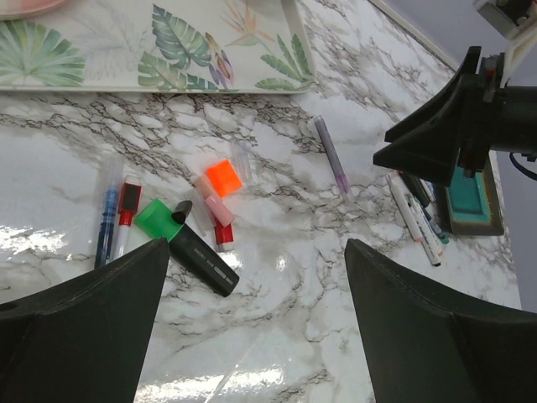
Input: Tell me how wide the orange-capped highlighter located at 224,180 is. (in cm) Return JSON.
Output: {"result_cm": 2.6}
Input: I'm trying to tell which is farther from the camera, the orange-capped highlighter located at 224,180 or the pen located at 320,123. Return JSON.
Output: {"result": "pen"}
